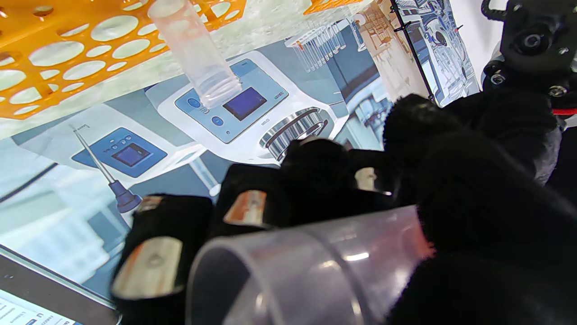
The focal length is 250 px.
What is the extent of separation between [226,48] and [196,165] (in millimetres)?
274

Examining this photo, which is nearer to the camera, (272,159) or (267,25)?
(267,25)

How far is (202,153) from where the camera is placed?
61.1 cm

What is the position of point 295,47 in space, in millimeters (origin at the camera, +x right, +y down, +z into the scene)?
(33, -449, 951)

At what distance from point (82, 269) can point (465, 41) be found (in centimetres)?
363.9

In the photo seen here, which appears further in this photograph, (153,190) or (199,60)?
(153,190)

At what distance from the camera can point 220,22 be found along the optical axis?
230mm

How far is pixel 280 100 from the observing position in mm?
829

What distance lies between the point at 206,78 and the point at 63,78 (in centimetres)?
10.9

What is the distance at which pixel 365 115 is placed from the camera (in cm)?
121.2

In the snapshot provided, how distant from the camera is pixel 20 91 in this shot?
0.162m

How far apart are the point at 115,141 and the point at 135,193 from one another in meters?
0.112

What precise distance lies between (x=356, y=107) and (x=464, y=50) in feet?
6.641

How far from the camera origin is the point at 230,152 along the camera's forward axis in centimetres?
66.4

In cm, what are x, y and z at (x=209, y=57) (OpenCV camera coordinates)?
(-5.3, -7.2, 16.7)

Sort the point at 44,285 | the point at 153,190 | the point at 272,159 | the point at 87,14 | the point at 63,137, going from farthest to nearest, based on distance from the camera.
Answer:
the point at 272,159, the point at 153,190, the point at 63,137, the point at 44,285, the point at 87,14

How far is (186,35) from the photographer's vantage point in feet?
0.537

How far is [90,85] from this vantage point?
21.1 centimetres

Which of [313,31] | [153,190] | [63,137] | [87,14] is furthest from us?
[313,31]

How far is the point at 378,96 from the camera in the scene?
124.8 cm

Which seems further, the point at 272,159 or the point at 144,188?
the point at 272,159

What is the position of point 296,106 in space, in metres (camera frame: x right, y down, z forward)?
(0.037, -0.205, 0.880)

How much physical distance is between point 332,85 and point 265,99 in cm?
42.0
